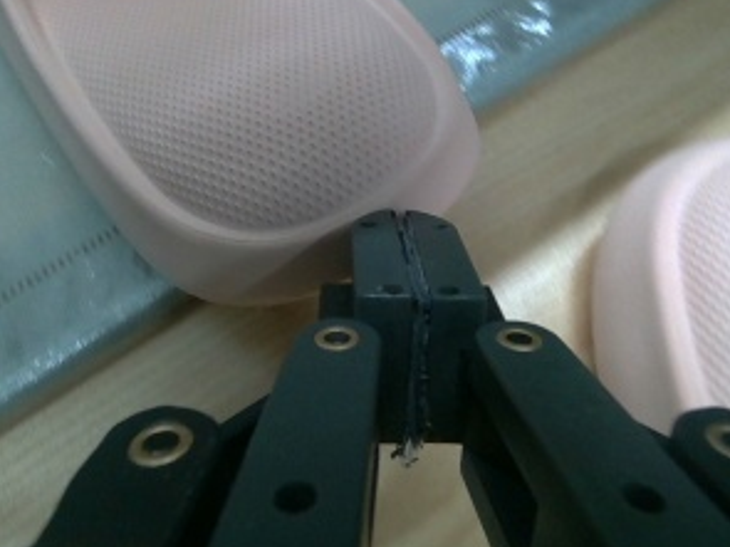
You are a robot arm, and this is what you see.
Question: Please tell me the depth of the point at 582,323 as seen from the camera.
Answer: Roughly 13.5 centimetres from the viewpoint.

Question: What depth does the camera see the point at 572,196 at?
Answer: It's about 14.9 centimetres away.

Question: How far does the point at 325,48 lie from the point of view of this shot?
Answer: Looks like 12.4 centimetres.

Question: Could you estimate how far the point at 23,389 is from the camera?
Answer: I'd estimate 12.7 centimetres.

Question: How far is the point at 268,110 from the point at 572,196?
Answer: The distance is about 8.6 centimetres.

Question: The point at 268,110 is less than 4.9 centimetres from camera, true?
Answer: No

